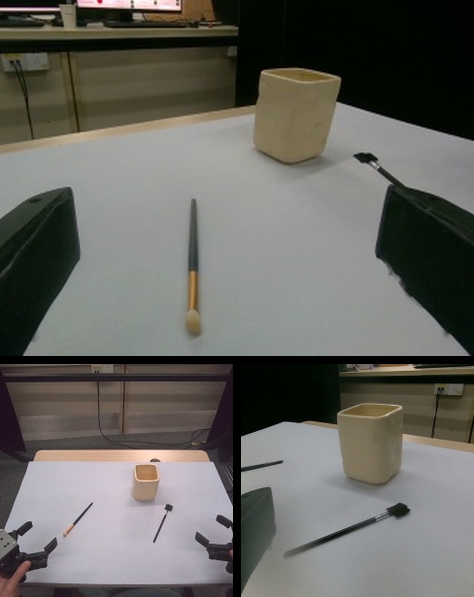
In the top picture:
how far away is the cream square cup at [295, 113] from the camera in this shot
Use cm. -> around 39.3 cm
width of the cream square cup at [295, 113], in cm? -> around 10.0 cm
